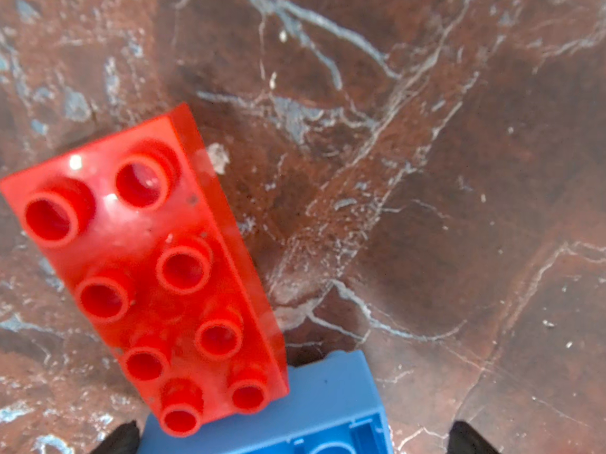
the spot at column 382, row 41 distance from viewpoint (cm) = 7.6
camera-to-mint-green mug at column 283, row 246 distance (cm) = Not in frame.
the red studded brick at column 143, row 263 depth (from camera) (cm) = 6.6
